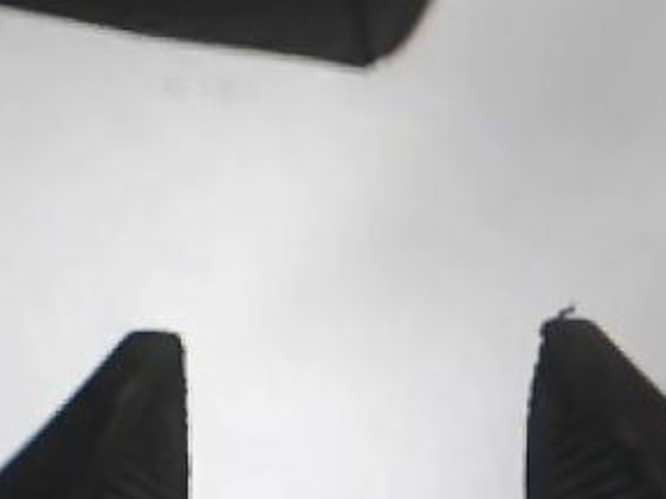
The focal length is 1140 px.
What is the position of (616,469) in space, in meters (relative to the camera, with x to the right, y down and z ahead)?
(0.022, 0.017, 0.090)

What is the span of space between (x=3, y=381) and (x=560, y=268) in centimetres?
15.0

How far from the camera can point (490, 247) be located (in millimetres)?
289

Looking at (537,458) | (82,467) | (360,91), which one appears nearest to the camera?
(82,467)

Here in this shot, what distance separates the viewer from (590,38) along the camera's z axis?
282mm

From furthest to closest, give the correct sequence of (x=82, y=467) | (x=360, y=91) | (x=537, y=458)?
(x=360, y=91), (x=537, y=458), (x=82, y=467)

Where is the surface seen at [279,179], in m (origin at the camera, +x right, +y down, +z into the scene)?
(-0.014, -0.018, 0.296)

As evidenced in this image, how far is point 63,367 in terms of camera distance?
309mm

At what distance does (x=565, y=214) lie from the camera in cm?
28.6

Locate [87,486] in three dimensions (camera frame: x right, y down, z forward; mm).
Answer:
(-18, 18, 87)

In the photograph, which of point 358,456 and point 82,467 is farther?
point 358,456

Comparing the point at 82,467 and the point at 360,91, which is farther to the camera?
the point at 360,91

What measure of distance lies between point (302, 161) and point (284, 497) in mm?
88

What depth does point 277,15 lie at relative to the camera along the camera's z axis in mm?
282

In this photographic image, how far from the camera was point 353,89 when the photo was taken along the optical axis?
292mm

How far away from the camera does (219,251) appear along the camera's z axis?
30.0 cm

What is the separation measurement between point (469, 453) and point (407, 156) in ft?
0.255

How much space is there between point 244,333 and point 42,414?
59 mm

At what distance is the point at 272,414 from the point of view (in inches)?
11.83

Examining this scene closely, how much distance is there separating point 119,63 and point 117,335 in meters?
0.072

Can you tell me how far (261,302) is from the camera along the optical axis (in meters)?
0.299

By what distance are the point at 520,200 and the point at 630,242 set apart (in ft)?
0.095
